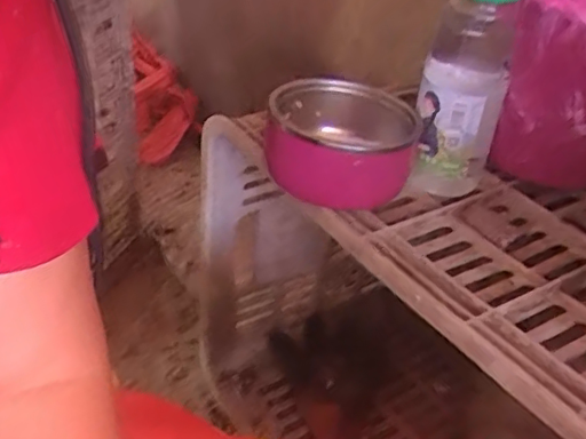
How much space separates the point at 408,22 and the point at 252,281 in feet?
1.177

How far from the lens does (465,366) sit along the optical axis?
2.595ft

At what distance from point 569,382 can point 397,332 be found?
55.8cm

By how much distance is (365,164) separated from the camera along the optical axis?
0.443 m

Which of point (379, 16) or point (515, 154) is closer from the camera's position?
point (515, 154)

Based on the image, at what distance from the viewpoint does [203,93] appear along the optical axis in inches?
53.71

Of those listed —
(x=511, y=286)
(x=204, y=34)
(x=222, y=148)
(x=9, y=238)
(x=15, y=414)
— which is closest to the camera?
(x=9, y=238)

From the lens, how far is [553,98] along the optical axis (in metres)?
0.499

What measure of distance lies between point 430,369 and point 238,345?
0.246m

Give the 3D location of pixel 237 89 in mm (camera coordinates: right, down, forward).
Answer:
(-103, -240, 1237)

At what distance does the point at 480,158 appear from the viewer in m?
0.529

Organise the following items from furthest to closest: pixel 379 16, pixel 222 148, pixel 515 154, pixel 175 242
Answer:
pixel 175 242, pixel 379 16, pixel 222 148, pixel 515 154

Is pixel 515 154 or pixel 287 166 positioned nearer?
pixel 287 166

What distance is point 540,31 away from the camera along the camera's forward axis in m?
0.494

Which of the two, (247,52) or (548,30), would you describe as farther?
(247,52)

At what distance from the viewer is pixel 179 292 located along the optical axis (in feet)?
3.456

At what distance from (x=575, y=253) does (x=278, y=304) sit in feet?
1.431

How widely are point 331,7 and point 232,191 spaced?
0.376m

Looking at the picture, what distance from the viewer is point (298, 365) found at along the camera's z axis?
790mm

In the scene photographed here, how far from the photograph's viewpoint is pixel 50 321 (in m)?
0.279

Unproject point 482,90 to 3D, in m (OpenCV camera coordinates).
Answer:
(0.137, -0.093, 0.483)

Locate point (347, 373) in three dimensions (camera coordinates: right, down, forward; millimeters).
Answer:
(61, 174, 755)

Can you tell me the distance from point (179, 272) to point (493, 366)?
0.751m
